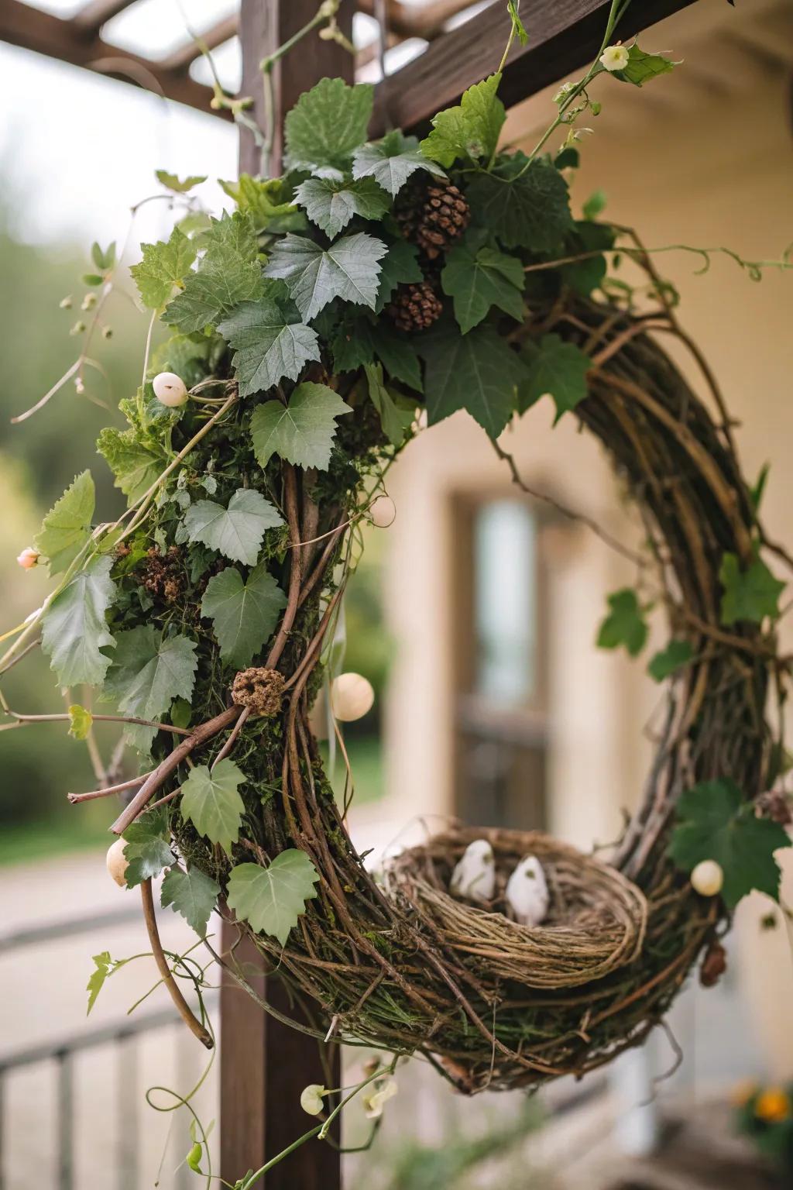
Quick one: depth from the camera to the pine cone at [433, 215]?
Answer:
74.0 cm
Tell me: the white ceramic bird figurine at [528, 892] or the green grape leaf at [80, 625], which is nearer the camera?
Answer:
The green grape leaf
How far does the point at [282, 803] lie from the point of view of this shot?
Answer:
70.9 cm
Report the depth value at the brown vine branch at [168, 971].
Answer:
67.7 cm
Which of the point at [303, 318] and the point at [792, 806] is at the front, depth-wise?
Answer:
The point at [303, 318]
